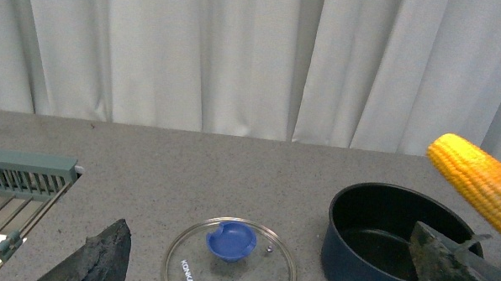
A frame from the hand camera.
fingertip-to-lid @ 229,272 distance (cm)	34.3
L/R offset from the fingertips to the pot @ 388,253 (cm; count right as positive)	20.1
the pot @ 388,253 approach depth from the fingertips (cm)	26.3
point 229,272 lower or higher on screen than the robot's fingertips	lower
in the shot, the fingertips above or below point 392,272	above
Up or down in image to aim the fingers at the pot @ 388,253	down
